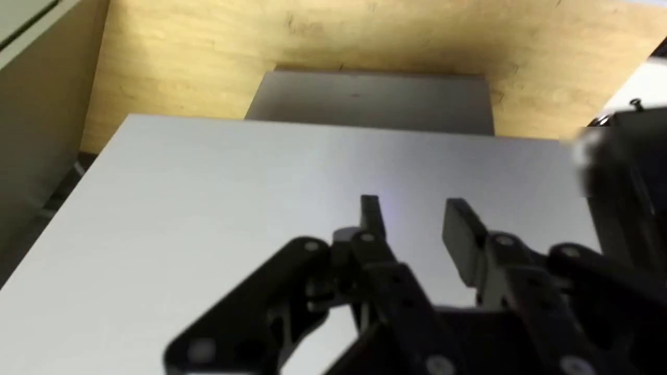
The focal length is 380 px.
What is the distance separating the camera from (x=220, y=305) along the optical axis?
91mm

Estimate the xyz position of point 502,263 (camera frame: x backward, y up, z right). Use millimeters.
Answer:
(-110, -21, 48)

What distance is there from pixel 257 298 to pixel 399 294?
0.035 meters

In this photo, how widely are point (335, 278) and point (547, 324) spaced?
0.059m

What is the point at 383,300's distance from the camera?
0.089 metres

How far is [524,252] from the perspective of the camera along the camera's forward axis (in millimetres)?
121

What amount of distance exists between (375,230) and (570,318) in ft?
0.214

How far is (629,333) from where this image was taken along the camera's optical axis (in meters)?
0.101

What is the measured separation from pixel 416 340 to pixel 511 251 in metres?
0.061

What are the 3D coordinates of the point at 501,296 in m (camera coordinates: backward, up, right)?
(-0.105, -0.029, 0.045)

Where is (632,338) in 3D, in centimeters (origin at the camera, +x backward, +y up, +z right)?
(-10.0, -3.9, 7.7)

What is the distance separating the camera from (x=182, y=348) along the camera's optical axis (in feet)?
0.262

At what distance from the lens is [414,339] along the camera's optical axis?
74mm

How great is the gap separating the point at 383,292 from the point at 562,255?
0.064 metres

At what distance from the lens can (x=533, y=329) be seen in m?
0.079

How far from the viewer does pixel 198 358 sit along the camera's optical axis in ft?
0.252

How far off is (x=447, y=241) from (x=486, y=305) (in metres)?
0.047

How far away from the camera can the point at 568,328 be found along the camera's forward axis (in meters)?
0.079
